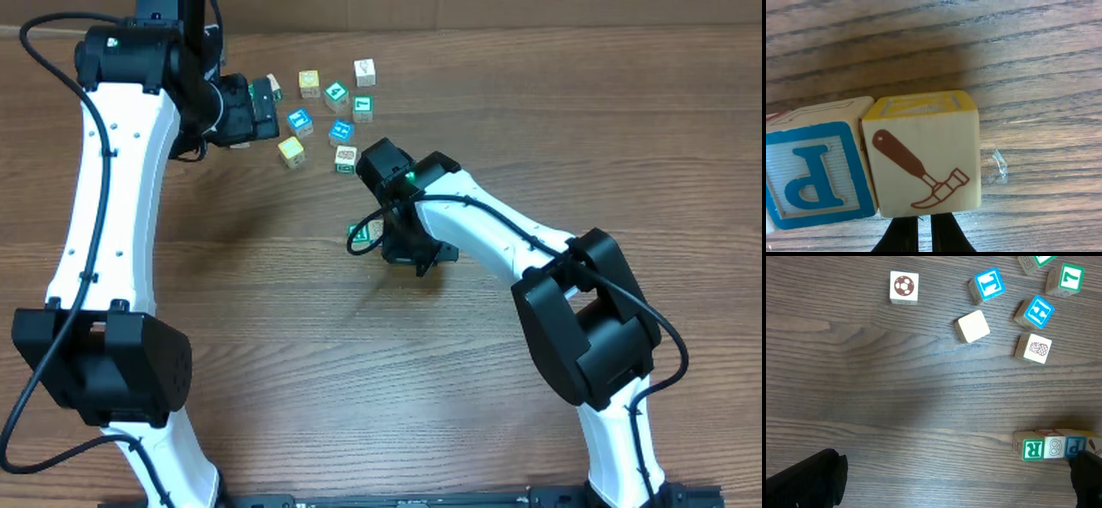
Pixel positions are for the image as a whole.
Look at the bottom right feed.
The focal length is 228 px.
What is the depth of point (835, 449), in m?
0.291
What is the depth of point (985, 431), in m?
0.317
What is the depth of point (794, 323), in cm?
26.5
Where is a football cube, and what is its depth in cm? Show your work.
Pixel: (904, 287)
Edge pixels: (890, 287), (918, 287)
Size in the image = 918 - 890 = 28 px
Actual size ≈ 3.0 cm
Distance = focal length · actual size / size in the image = 228 · 3.0 / 28 = 24.4 cm
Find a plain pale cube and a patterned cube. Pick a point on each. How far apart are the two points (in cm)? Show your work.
Plain pale cube: at (972, 326), depth ≈ 26.4 cm
Patterned cube: at (1033, 347), depth ≈ 27.9 cm
Difference across the image ≈ 7.9 cm
Depth difference = 27.9 - 26.4 = 1.5 cm
Total distance = √(difference across the image² + depth difference²) = √(7.9² + 1.5²) = 8.0 cm
